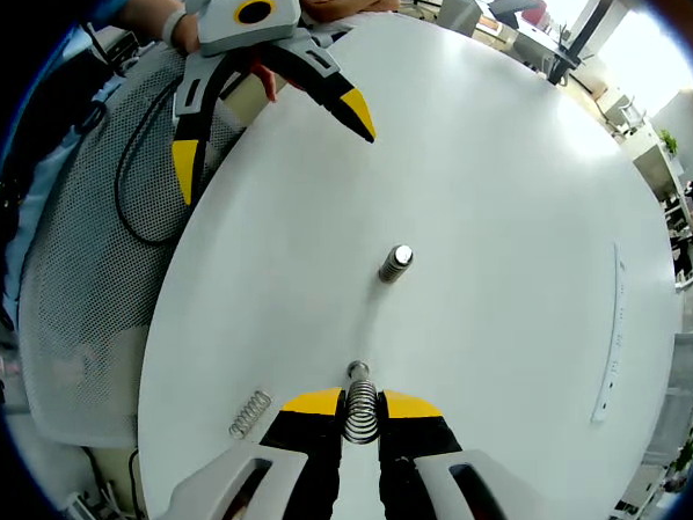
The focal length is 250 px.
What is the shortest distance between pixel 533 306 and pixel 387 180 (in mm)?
201

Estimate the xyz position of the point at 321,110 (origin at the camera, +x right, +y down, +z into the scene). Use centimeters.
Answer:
(-3.1, -18.0, 25.6)

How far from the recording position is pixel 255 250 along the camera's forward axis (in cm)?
21.1

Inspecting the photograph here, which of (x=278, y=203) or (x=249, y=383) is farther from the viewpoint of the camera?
(x=278, y=203)

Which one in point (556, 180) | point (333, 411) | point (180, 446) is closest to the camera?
point (333, 411)

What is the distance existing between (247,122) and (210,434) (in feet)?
1.17

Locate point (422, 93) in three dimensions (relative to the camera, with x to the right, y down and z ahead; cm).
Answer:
(10.1, -23.3, 27.1)

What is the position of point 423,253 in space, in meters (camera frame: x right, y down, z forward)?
(0.068, -0.007, 0.212)

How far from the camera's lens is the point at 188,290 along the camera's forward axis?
20.1 cm

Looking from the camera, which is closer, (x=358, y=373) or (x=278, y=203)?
(x=358, y=373)

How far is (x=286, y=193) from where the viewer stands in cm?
22.5

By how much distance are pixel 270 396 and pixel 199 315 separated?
98 mm

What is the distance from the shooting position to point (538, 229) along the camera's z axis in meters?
0.22

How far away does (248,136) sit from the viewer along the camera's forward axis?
24.6cm

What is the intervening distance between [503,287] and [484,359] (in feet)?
0.24

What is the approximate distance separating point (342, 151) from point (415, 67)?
0.752ft

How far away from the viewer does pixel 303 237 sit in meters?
0.21

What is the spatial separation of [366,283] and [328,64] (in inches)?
7.57

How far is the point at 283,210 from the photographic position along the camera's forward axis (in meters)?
0.22

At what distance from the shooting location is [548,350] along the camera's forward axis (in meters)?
0.19

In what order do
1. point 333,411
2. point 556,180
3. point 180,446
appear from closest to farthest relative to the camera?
1. point 333,411
2. point 180,446
3. point 556,180

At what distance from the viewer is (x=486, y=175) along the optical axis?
23.6cm

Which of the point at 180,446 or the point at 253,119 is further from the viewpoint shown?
the point at 253,119
